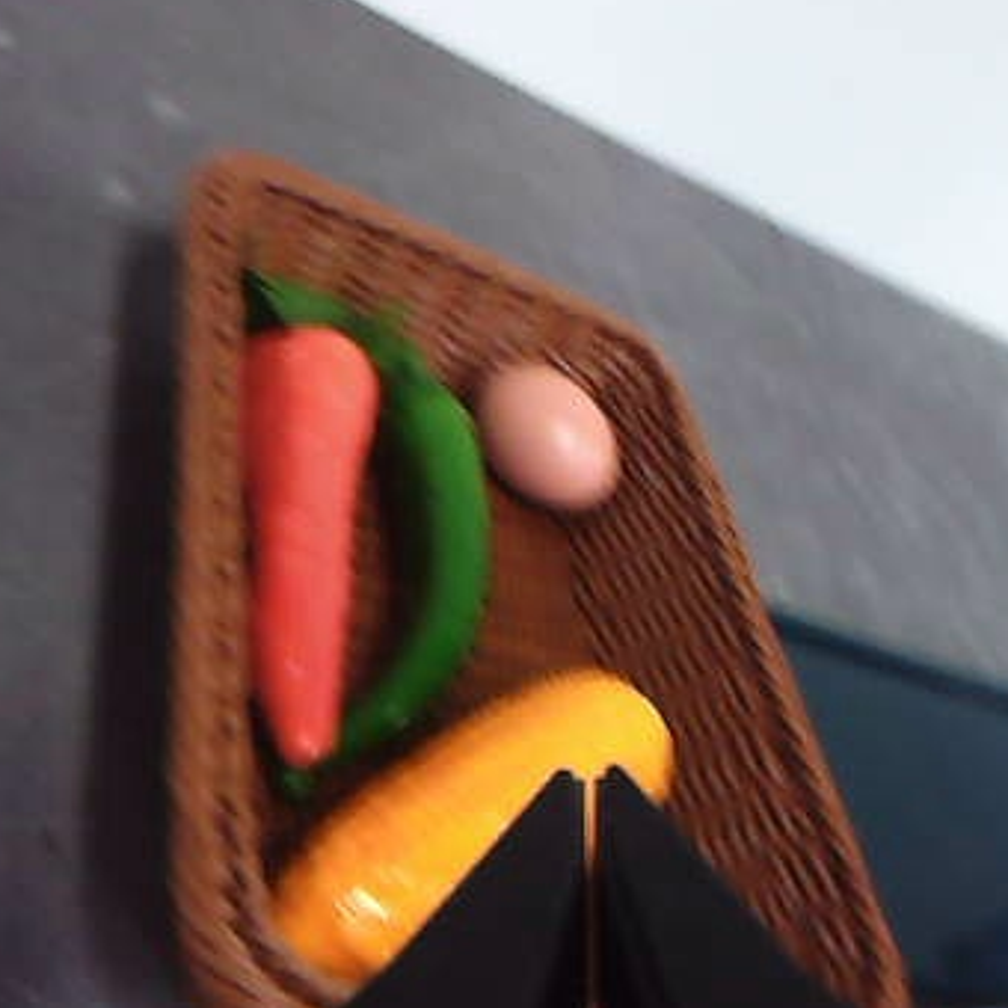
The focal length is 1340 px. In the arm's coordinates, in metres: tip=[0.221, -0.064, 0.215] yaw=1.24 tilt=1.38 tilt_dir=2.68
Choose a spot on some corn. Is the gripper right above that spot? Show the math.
Corn: at (455, 813)
Spot straight below the gripper: below the image
Gap right in the image ~ 0.050 m
Gap up in the image ~ 0.130 m
Image right, in the arm's axes = (cos(yaw), sin(yaw)) = (cos(1.24), sin(1.24)) = (0.325, 0.946)
Image up, in the arm's axes = (-sin(yaw), cos(yaw)) = (-0.946, 0.325)
Move = gap right * image right + gap up * image up = 0.050 * (0.325, 0.946) + 0.130 * (-0.946, 0.325) = (-0.107, 0.090) m
Target = tip + move = (0.221, -0.064) + (-0.107, 0.090) = (0.114, 0.026) m
Length of the move = sqrt((-0.107)**2 + 0.090**2) = 0.140 m
Lined up (within 0.02 m)? 0.140 >= 0.02, so no
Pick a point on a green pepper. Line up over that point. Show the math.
Green pepper: at (437, 552)
Spot straight below the gripper: below the image
Gap right in the image ~ 0.040 m
Gap up in the image ~ 0.232 m
Image right, in the arm's axes = (cos(yaw), sin(yaw)) = (cos(1.24), sin(1.24)) = (0.325, 0.946)
Image up, in the arm's axes = (-sin(yaw), cos(yaw)) = (-0.946, 0.325)
Move = gap right * image right + gap up * image up = 0.040 * (0.325, 0.946) + 0.232 * (-0.946, 0.325) = (-0.206, 0.113) m
Target = tip + move = (0.221, -0.064) + (-0.206, 0.113) = (0.015, 0.049) m
Length of the move = sqrt((-0.206)**2 + 0.113**2) = 0.235 m
Lined up already (within 0.02 m)? 0.235 >= 0.02, so no
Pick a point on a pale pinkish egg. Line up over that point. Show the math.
Pale pinkish egg: at (549, 440)
Spot straight below the gripper: below the image
Gap right in the image ~ 0.072 m
Gap up in the image ~ 0.314 m
Image right, in the arm's axes = (cos(yaw), sin(yaw)) = (cos(1.24), sin(1.24)) = (0.325, 0.946)
Image up, in the arm's axes = (-sin(yaw), cos(yaw)) = (-0.946, 0.325)
Move = gap right * image right + gap up * image up = 0.072 * (0.325, 0.946) + 0.314 * (-0.946, 0.325) = (-0.274, 0.170) m
Target = tip + move = (0.221, -0.064) + (-0.274, 0.170) = (-0.053, 0.106) m
Length of the move = sqrt((-0.274)**2 + 0.170**2) = 0.322 m
Lined up already (within 0.02 m)? 0.322 >= 0.02, so no
